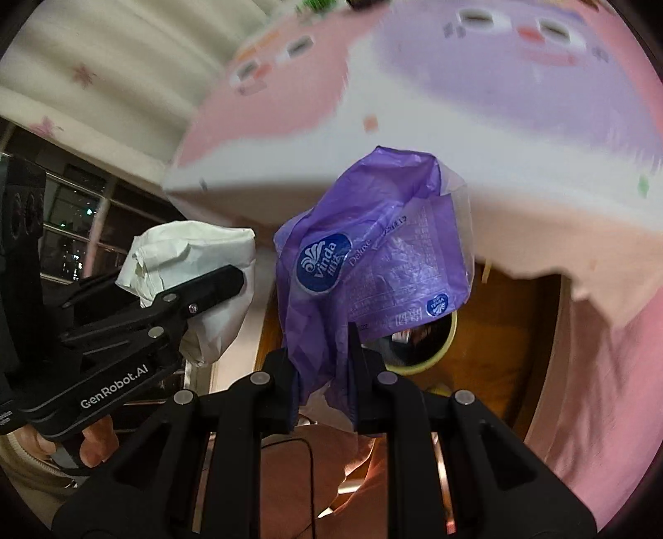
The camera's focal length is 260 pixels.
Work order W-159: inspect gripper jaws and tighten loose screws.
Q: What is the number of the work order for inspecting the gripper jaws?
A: The work order number is W-159.
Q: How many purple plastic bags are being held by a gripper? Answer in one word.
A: One
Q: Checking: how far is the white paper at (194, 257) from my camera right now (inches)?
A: About 4.7 inches from the camera.
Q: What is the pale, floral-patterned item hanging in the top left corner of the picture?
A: A curtain
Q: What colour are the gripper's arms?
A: The gripper's arms are black.
